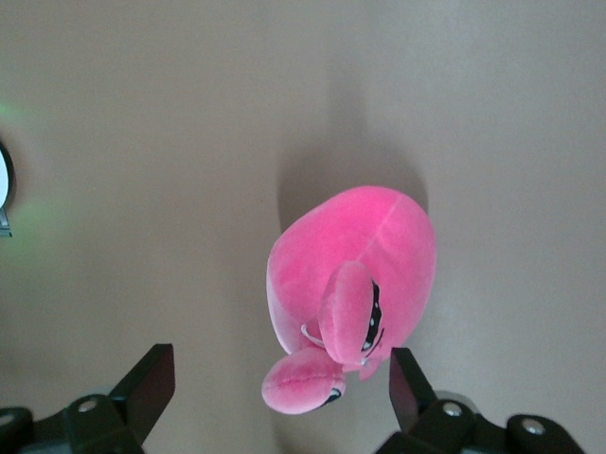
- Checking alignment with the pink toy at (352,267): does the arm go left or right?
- Right
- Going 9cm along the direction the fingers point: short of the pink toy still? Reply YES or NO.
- NO
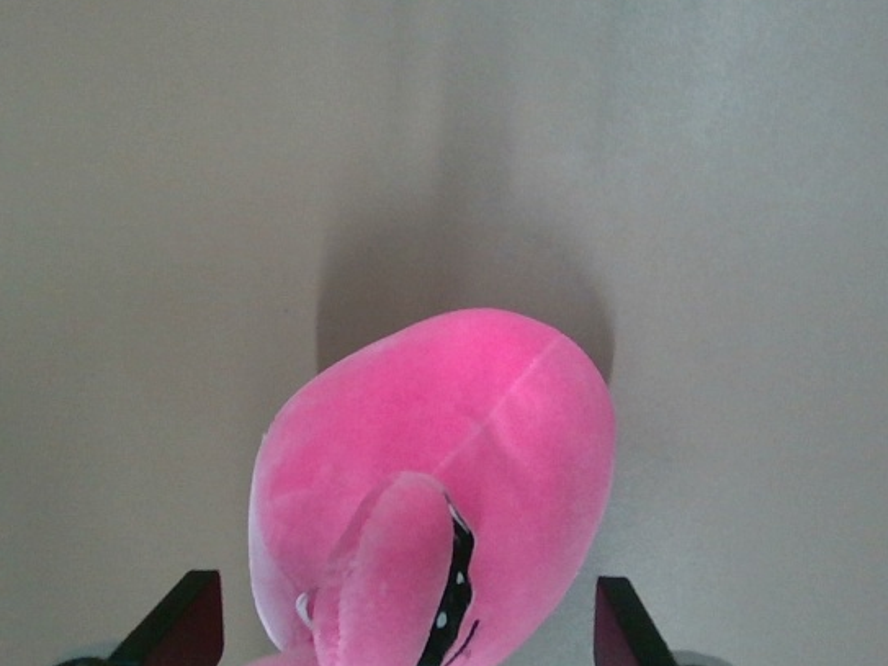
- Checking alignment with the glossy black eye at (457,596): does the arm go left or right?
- Right
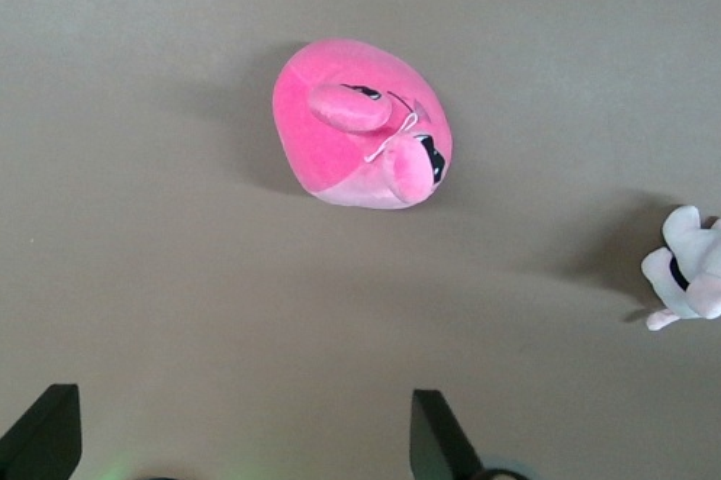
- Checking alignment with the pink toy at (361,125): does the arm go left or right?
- Right
